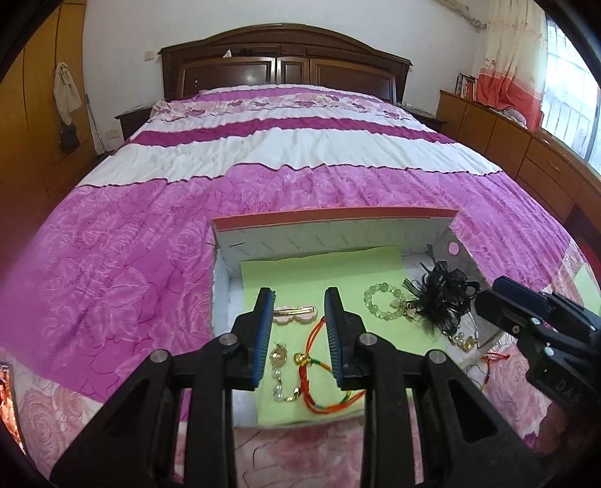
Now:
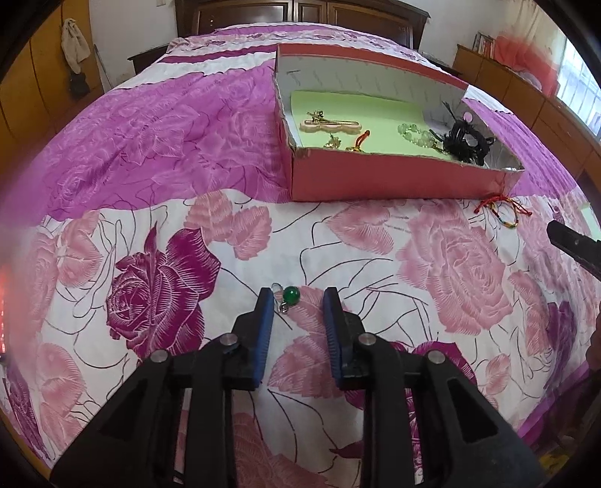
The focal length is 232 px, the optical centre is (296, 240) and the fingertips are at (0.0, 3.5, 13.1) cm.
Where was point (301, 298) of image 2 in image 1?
out of view
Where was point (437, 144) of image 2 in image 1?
[408, 311]
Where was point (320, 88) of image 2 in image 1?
[273, 255]
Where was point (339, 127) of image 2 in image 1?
[291, 319]
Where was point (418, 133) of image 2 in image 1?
[389, 293]
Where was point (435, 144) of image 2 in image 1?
[406, 311]
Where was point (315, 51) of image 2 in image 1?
[260, 221]
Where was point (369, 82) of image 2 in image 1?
[333, 238]
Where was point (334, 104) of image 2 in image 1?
[290, 275]
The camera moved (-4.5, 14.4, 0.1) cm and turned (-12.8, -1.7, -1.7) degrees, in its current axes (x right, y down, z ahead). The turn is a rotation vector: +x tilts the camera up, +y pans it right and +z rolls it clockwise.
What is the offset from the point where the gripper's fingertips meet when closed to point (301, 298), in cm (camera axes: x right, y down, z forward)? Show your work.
In image 1: out of view, so can't triangulate
Estimated depth ~ 12.5 cm
Right of the camera = (x - centre x) * depth / focal length = (301 - 296) * 12.5 / 232 = 0.3 cm
Down from the camera = (y - centre y) * depth / focal length = (298 - 240) * 12.5 / 232 = 3.1 cm
Offset = (right, down, depth) - fingertips = (0.3, 3.1, 12.5) - (0.0, 3.5, 13.1) = (0.3, -0.4, -0.6) cm
Is that point where the fingertips would close? yes
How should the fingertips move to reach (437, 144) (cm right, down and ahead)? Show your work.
In image 1: (408, 311)
Lens distortion: too large to triangulate
Estimated depth ~ 22.7 cm
Right of the camera ~ 17.1 cm
Down from the camera ~ -11.7 cm
Offset = (right, down, depth) - fingertips = (17.1, -11.7, 22.7) - (0.0, 3.5, 13.1) = (17.1, -15.2, 9.6) cm
Is that point where the fingertips would close? no
